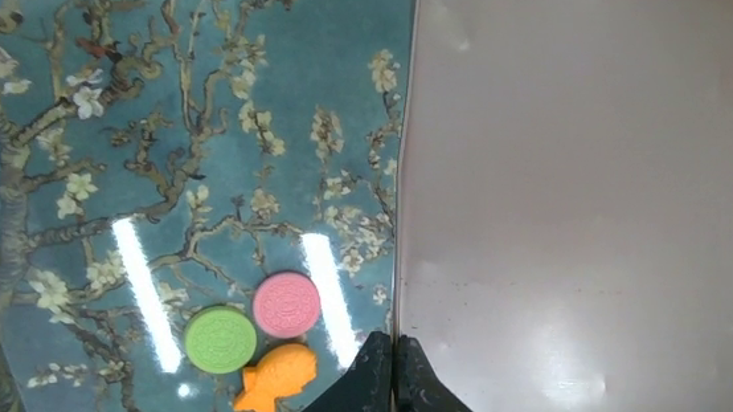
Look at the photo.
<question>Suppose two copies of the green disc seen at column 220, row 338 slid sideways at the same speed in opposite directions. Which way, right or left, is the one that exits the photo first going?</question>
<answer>left</answer>
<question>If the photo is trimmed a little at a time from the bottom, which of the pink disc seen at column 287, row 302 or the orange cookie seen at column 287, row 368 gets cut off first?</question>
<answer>the orange cookie</answer>
